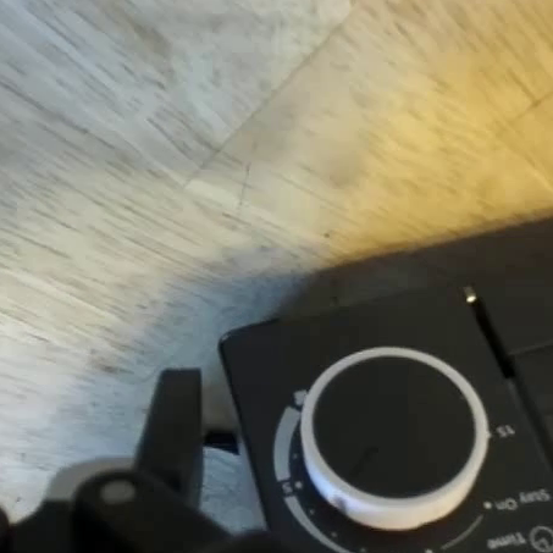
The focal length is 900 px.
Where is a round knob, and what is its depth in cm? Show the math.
Position in the image: (393, 427)
Opposite edges: (300, 438), (487, 438)
Apparent size = 487 - 300 = 187 px
True size: about 4.6 cm
Distance from the camera = focal length * true size / apparent size = 900 * 4.6 / 187 = 22.1 cm
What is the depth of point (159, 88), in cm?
22.0
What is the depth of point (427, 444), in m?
0.221
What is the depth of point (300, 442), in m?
0.224
